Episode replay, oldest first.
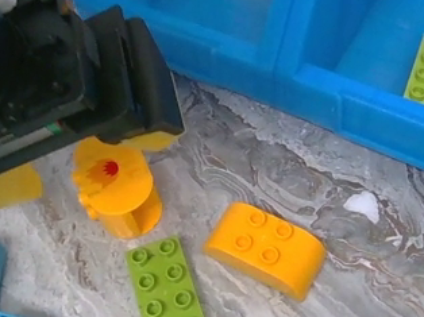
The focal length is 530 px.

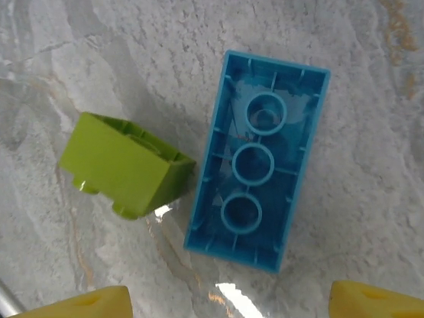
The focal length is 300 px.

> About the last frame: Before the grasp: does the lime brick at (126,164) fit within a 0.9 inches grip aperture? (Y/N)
N
